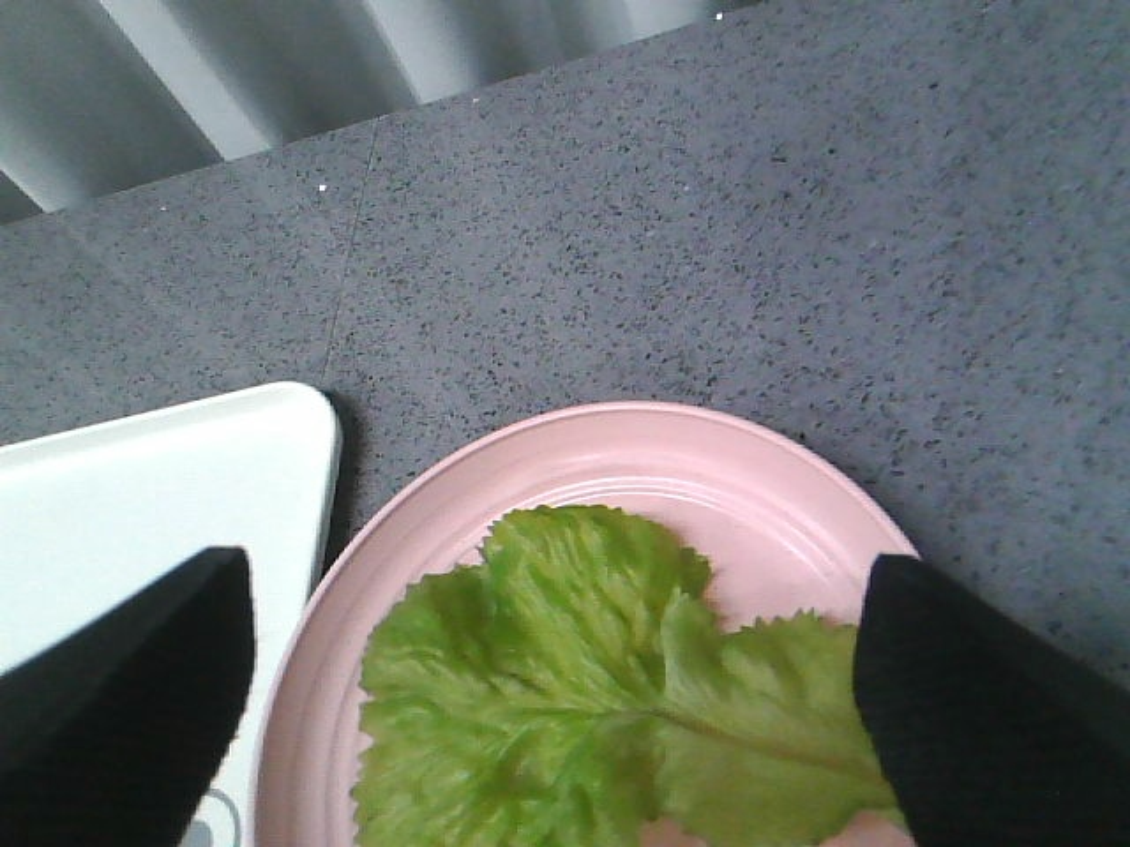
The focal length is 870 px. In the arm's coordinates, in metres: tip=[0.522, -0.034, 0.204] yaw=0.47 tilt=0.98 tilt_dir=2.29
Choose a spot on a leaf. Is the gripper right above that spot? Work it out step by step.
Leaf: at (562, 692)
Going straight down, the gripper lands at: (730, 771)
Error right in the picture: about -0.046 m
Error up in the picture: about 0.024 m
Picture right, in the arm's axes = (cos(yaw), sin(yaw)) = (cos(0.47), sin(0.47)) = (0.892, 0.453)
Picture up, in the arm's axes = (-sin(yaw), cos(yaw)) = (-0.453, 0.892)
Move = error right * picture right + error up * picture up = -0.046 * (0.892, 0.453) + 0.024 * (-0.453, 0.892) = (-0.052, 0.001) m
Target = tip + move = (0.522, -0.034) + (-0.052, 0.001) = (0.470, -0.033) m
Distance to move = sqrt((-0.052)^2 + 0.001^2) = 0.052 m
Lined up (within 0.02 m)? 0.052 >= 0.02, so no
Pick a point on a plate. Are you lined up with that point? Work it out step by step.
Plate: at (790, 533)
Going straight down, the gripper lands at: (730, 771)
Error right in the picture: about 0.023 m
Error up in the picture: about 0.067 m
Picture right, in the arm's axes = (cos(yaw), sin(yaw)) = (cos(0.47), sin(0.47)) = (0.892, 0.453)
Picture up, in the arm's axes = (-sin(yaw), cos(yaw)) = (-0.453, 0.892)
Move = error right * picture right + error up * picture up = 0.023 * (0.892, 0.453) + 0.067 * (-0.453, 0.892) = (-0.010, 0.070) m
Target = tip + move = (0.522, -0.034) + (-0.010, 0.070) = (0.512, 0.036) m
Distance to move = sqrt((-0.010)^2 + 0.070^2) = 0.071 m
Lined up (within 0.02 m)? 0.071 >= 0.02, so no
